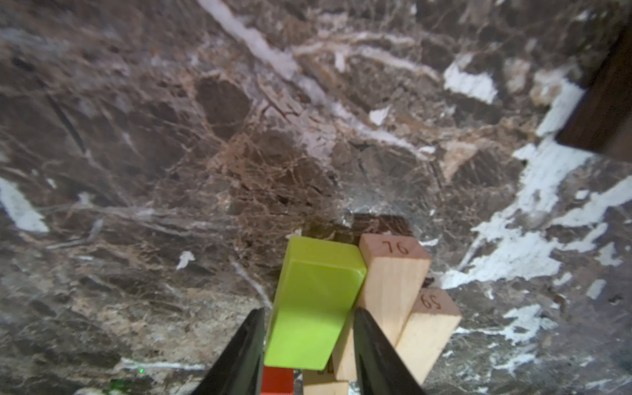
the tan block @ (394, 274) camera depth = 8.6 centimetres
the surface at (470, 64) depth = 7.1 centimetres
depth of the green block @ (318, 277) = 8.0 centimetres
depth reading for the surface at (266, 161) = 7.9 centimetres
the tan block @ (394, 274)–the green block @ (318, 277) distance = 3.0 centimetres
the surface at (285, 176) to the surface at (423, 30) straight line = 6.1 centimetres
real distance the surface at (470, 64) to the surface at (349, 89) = 4.0 centimetres
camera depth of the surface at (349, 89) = 7.1 centimetres
